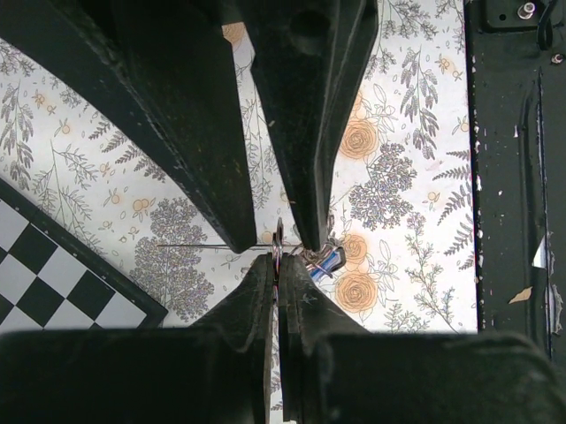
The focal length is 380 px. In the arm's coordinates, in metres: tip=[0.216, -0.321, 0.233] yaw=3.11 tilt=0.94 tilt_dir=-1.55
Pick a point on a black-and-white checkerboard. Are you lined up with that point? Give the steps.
Black-and-white checkerboard: pixel (8, 276)
Going straight down, the gripper lands at: (298, 250)
Error right in the picture ≈ -0.277 m
Error up in the picture ≈ -0.026 m
Picture right, in the arm's axes = (cos(yaw), sin(yaw)) = (cos(3.11), sin(3.11)) = (-1.000, 0.032)
Picture up, in the arm's axes = (-sin(yaw), cos(yaw)) = (-0.032, -1.000)
Move = error right × picture right + error up × picture up = -0.277 × (-1.000, 0.032) + (-0.026) × (-0.032, -1.000) = (0.278, 0.017) m
New position = tip + move = (0.216, -0.321) + (0.278, 0.017) = (0.494, -0.304) m
Distance to move = √(0.278² + 0.017²) = 0.279 m
Lined up (within 0.02 m)? 0.279 ≥ 0.02, so no
